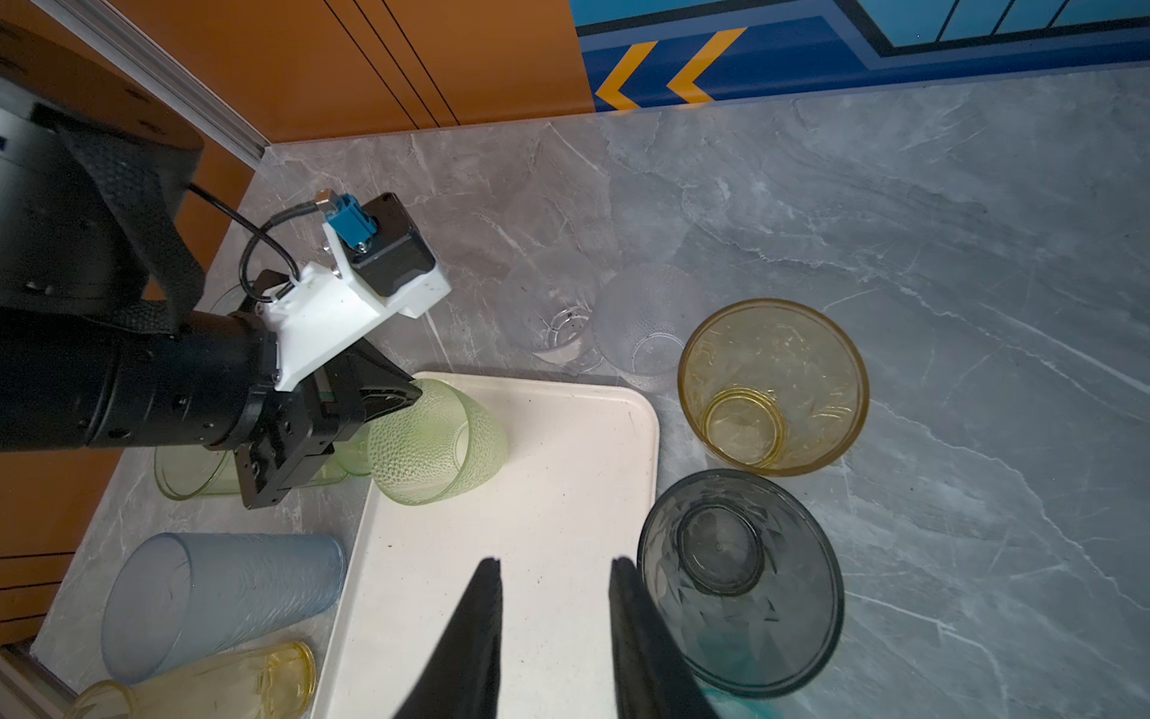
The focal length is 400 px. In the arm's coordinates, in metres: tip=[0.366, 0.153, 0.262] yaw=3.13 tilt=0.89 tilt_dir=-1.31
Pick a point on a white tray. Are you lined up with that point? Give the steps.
White tray: pixel (557, 515)
Spot straight below the gripper: (657, 534)
Offset right in the picture ≈ -0.082 m
Offset up in the picture ≈ 0.013 m
Picture right, in the arm's axes = (cos(yaw), sin(yaw)) = (cos(3.13), sin(3.13)) = (-1.000, 0.012)
Picture up, in the arm's axes = (-sin(yaw), cos(yaw)) = (-0.012, -1.000)
Move = offset right × picture right + offset up × picture up = -0.082 × (-1.000, 0.012) + 0.013 × (-0.012, -1.000) = (0.082, -0.014) m
Goal = tip + move = (0.366, 0.153) + (0.082, -0.014) = (0.448, 0.139) m
Length of the move = √(0.082² + (-0.014)²) = 0.083 m
Lined up (within 0.02 m)? 0.083 ≥ 0.02, so no
